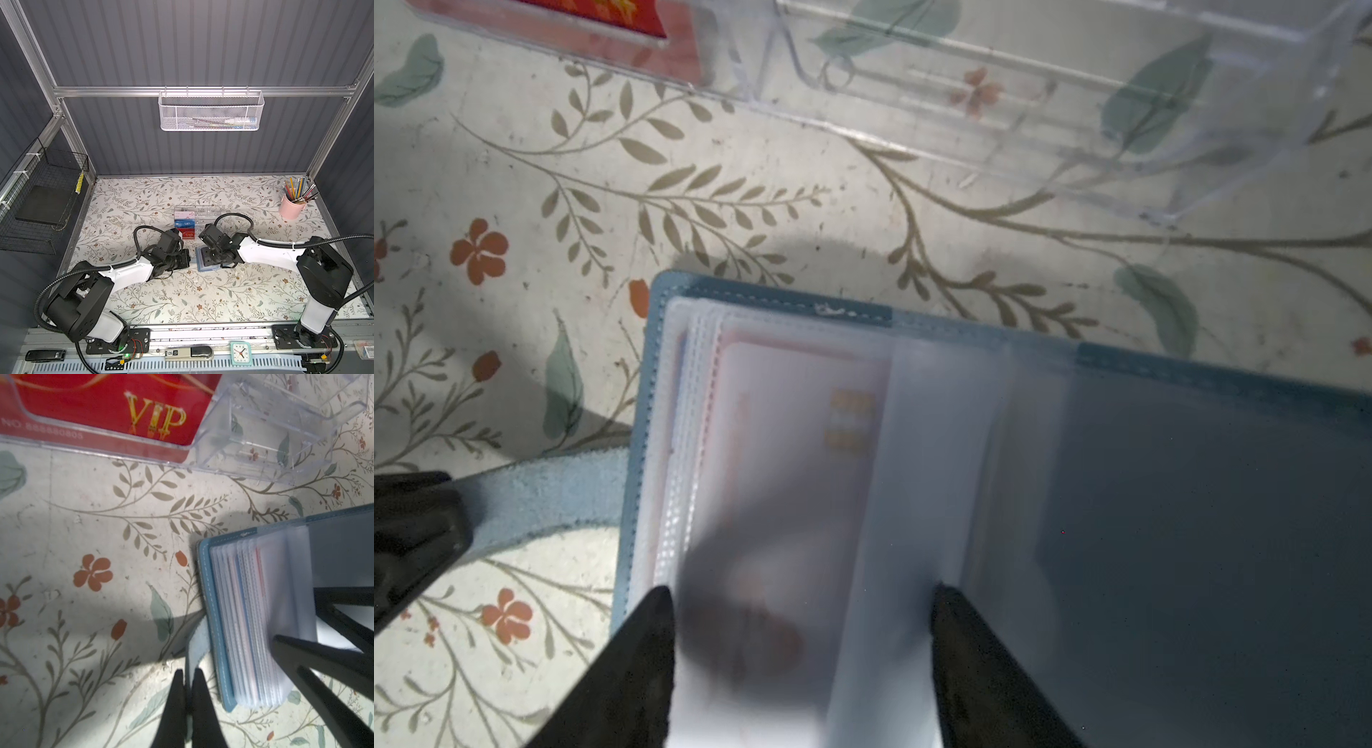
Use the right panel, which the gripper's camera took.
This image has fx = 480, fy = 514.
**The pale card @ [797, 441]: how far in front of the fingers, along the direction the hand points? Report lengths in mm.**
10 millimetres.

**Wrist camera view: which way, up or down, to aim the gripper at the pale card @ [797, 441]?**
Up.

